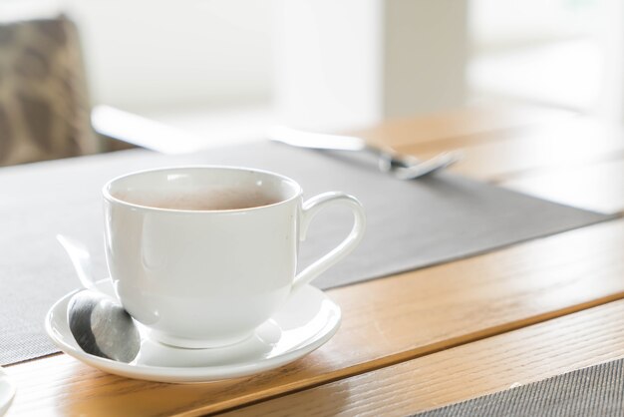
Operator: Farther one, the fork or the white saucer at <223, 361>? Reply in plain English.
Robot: That's the fork.
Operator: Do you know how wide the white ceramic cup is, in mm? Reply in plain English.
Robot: My estimate is 85 mm.
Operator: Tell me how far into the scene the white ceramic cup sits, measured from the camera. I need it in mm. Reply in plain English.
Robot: That's 628 mm.
